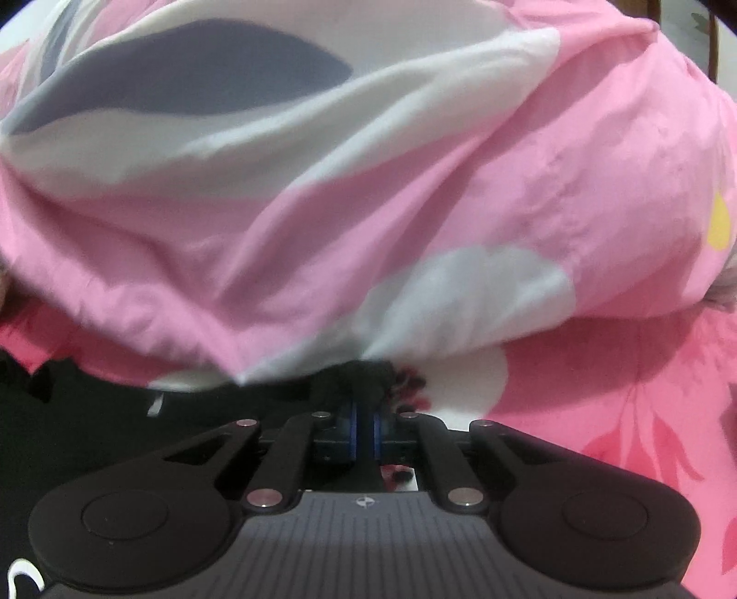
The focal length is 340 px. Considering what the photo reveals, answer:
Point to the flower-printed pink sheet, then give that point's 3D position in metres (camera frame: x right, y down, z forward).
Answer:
[621,414], at (0.161, 0.062, 0.171)

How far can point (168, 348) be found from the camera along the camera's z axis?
163 millimetres

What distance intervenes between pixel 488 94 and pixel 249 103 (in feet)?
0.31

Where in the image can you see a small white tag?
[157, 406]

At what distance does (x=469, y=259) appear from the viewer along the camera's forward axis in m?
0.13

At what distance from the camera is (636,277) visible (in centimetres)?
13.8

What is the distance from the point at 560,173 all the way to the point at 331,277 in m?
0.10

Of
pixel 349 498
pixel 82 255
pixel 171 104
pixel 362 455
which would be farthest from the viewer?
pixel 82 255

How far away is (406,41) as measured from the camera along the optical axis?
102 mm

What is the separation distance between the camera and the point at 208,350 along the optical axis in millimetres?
164

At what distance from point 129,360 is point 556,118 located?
259 millimetres

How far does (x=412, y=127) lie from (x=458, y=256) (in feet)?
0.17

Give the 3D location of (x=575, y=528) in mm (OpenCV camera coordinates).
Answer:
(36, 37, 44)

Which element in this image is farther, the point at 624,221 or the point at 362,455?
the point at 624,221

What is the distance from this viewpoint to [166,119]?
4.54 inches

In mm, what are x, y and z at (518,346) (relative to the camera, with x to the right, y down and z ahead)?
(100, 19, 215)

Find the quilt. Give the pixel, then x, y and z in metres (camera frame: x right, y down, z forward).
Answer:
[368,184], at (-0.001, -0.050, 0.122)

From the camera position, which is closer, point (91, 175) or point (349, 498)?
point (349, 498)

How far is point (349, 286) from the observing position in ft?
0.47

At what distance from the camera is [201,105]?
0.11 meters
